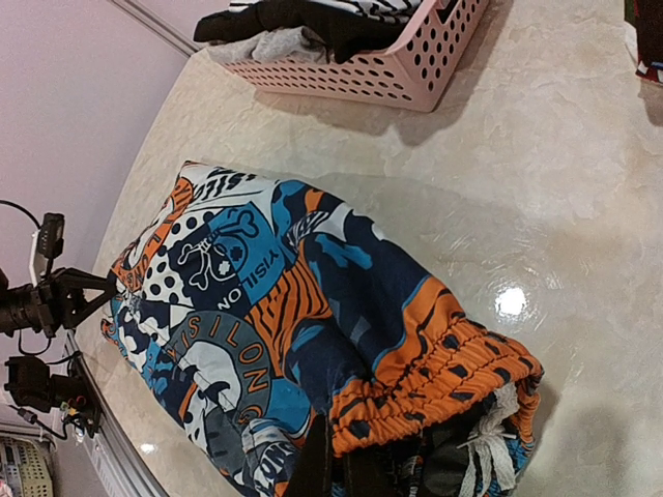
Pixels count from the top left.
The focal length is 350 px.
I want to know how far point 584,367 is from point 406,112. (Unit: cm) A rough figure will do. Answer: About 24 cm.
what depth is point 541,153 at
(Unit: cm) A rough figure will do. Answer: About 21 cm.
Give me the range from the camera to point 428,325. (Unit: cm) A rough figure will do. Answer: About 12 cm.
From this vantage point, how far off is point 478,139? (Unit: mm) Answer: About 244 mm.
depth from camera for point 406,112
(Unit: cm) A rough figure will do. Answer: About 29 cm.
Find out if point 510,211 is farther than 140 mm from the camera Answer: Yes.
